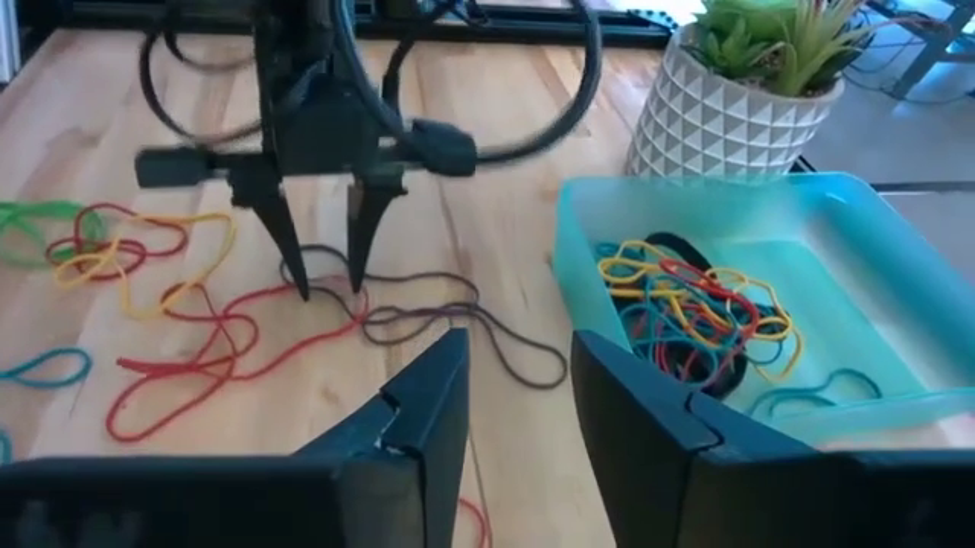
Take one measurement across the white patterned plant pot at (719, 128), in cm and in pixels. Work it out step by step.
True size ≈ 12.1 cm
Edges: (648, 96), (800, 151)
Size in pixels = sqrt((800 - 648)^2 + (151 - 96)^2) = 162 px
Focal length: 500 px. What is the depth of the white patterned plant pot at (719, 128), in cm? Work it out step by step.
Distance = focal length * true size / size in pixels = 500 * 12.1 / 162 = 37.3 cm
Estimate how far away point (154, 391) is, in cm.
27.5
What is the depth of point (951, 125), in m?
2.553
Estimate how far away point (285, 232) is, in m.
0.292
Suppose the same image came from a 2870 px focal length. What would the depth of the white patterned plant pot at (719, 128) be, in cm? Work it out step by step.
Distance = focal length * true size / size in pixels = 2870 * 12.1 / 162 = 214.4 cm
